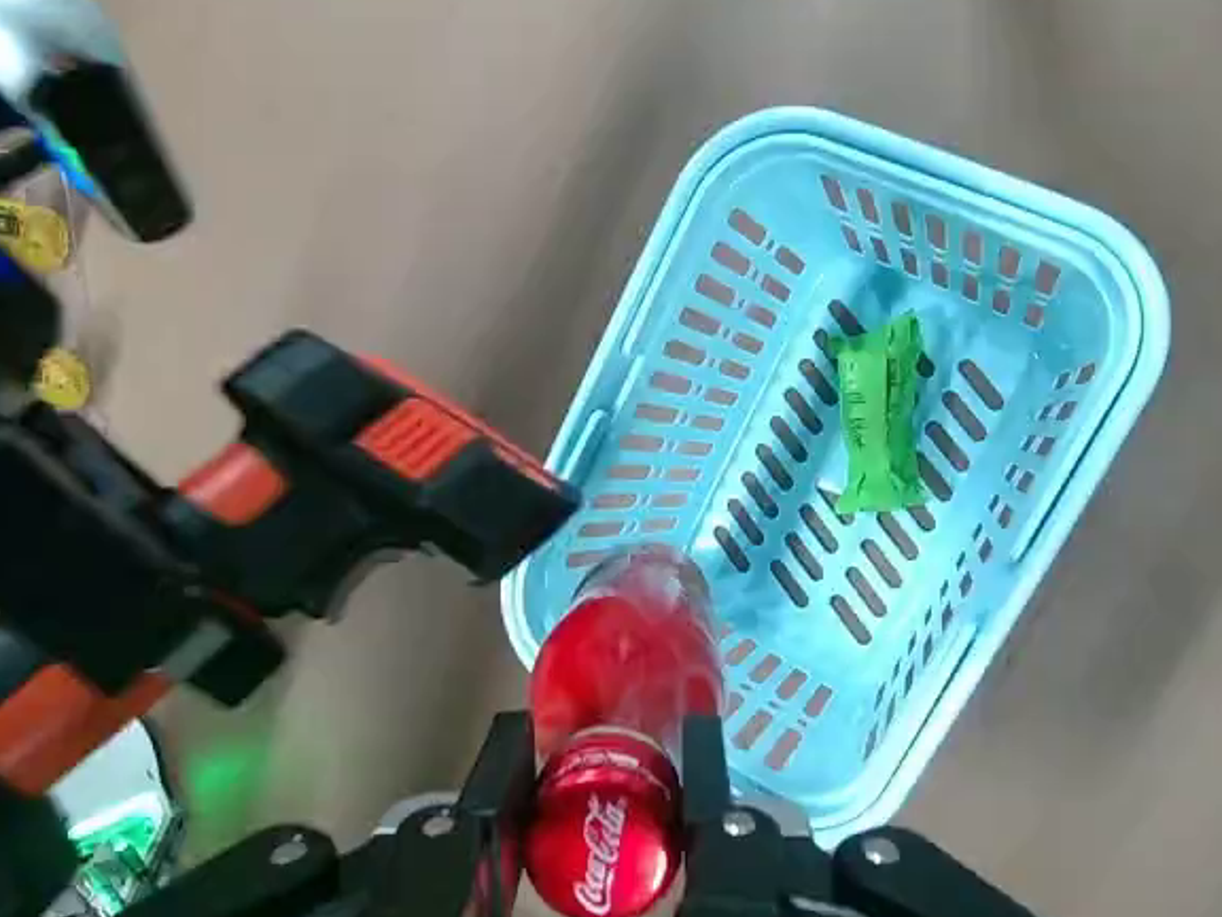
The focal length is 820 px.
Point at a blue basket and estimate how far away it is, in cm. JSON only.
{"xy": [811, 226], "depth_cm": 49.1}
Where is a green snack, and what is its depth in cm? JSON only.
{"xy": [877, 364], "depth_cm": 50.2}
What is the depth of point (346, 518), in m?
0.234
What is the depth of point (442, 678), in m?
0.689
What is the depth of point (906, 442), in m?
0.516
